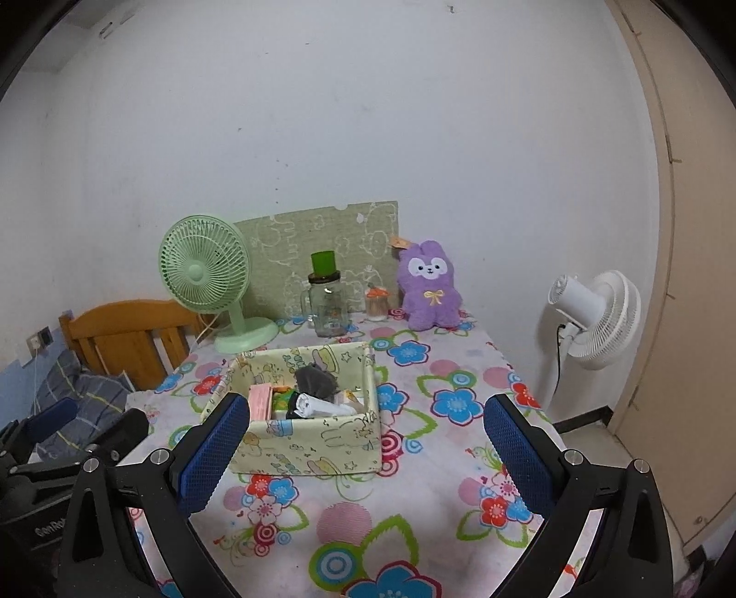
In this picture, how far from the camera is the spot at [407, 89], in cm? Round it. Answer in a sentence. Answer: Relative to the camera, the spot at [407, 89] sits at a depth of 54 cm.
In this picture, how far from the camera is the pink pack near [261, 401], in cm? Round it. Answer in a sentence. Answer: Relative to the camera, the pink pack near [261, 401] sits at a depth of 33 cm.
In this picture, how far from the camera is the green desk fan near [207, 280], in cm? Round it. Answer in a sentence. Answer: Relative to the camera, the green desk fan near [207, 280] sits at a depth of 50 cm.
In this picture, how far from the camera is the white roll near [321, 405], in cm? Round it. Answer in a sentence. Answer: Relative to the camera, the white roll near [321, 405] sits at a depth of 27 cm.
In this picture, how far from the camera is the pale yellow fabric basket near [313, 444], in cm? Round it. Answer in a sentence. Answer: Relative to the camera, the pale yellow fabric basket near [313, 444] sits at a depth of 26 cm.
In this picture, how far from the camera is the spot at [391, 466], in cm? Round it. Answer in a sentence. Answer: Relative to the camera, the spot at [391, 466] sits at a depth of 30 cm.
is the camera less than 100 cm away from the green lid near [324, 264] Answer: Yes.
